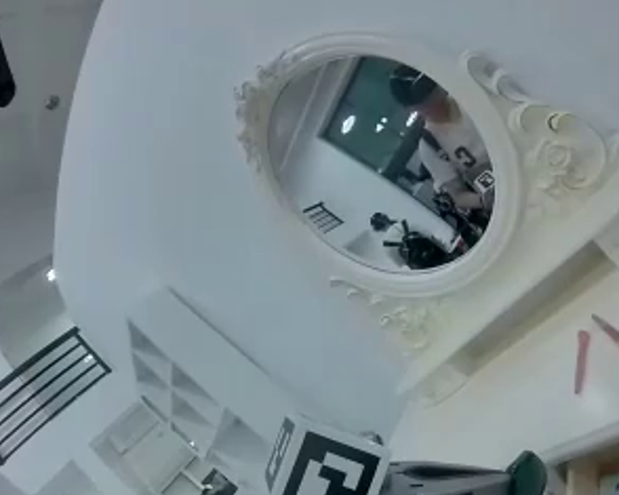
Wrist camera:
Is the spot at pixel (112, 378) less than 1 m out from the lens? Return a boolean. False
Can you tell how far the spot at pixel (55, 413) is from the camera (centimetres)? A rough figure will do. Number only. 249
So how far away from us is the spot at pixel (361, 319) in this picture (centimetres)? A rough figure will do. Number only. 89
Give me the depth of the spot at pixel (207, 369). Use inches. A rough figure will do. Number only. 50
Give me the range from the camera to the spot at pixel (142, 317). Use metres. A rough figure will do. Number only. 1.35
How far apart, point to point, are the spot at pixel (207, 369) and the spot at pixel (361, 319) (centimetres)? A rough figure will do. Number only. 77
